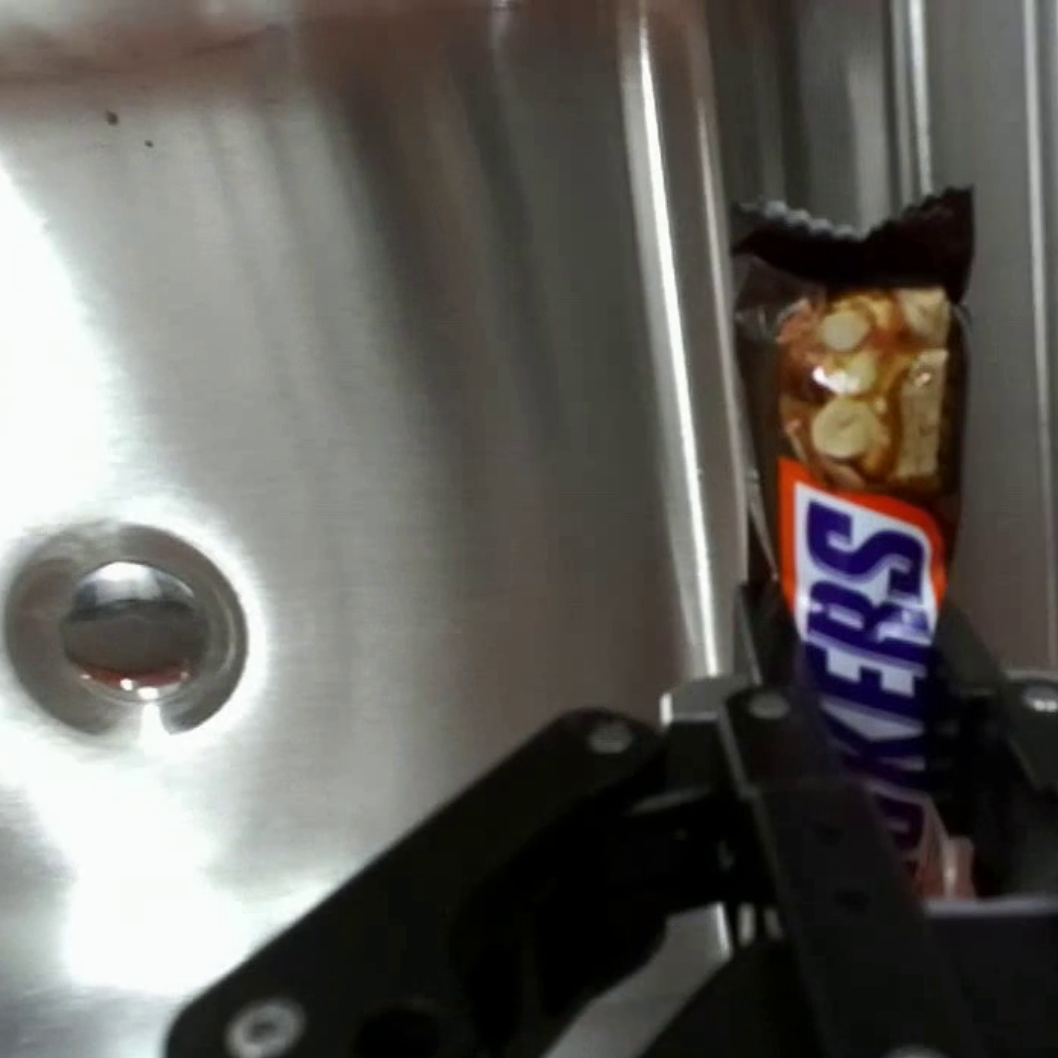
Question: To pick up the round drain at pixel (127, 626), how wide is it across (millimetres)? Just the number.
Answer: 67

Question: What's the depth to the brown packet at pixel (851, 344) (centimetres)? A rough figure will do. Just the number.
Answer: 14

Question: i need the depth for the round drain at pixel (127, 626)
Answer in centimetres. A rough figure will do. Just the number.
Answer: 33

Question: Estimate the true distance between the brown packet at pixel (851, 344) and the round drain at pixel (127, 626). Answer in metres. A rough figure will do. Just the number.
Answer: 0.26

